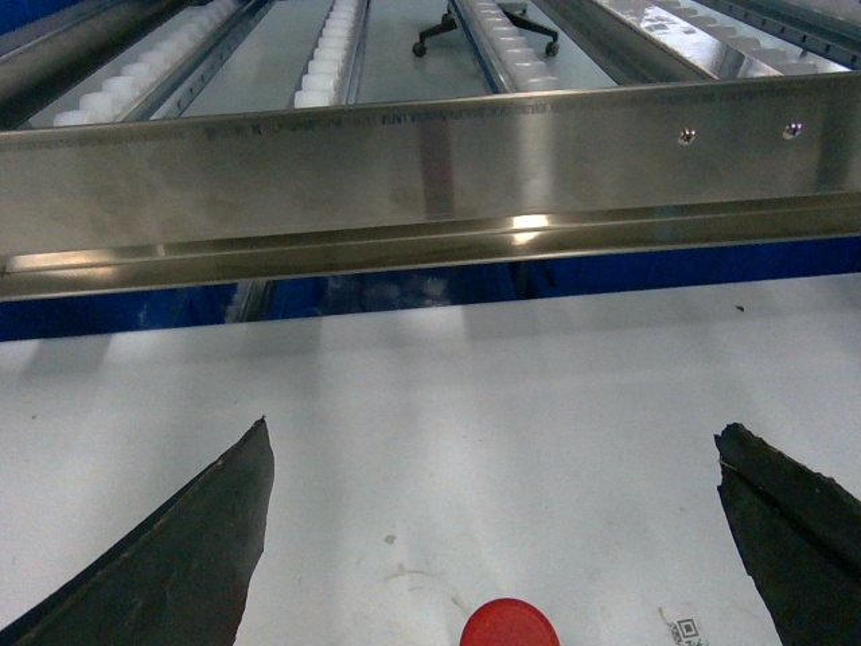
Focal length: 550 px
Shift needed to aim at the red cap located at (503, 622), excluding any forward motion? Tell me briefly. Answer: Approximately 1.4 cm right and 12.7 cm down.
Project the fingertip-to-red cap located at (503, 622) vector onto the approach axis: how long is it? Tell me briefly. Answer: Around 4.5 cm to go.
